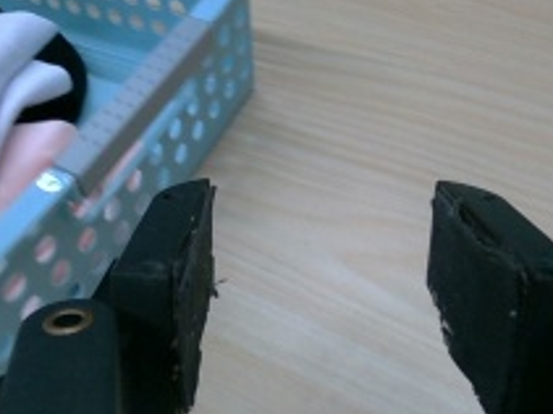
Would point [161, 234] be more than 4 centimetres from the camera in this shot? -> Yes
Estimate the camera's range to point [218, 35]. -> 24.0 centimetres
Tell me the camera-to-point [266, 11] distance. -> 34.6 centimetres
